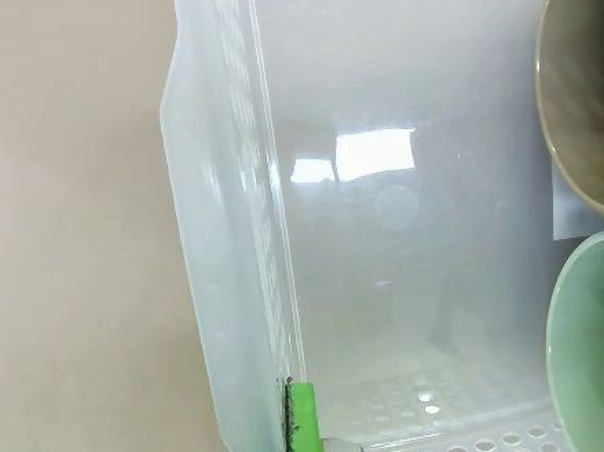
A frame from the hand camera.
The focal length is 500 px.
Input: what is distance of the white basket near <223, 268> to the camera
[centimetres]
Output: About 9.8 centimetres.
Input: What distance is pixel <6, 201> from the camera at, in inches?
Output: The depth is 8.8 inches.
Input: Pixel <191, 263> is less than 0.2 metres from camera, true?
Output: yes
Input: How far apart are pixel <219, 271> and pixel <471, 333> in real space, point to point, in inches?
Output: About 6.3 inches, straight-line.
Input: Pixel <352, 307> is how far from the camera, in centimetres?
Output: 21.6 centimetres or so.
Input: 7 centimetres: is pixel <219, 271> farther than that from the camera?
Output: yes
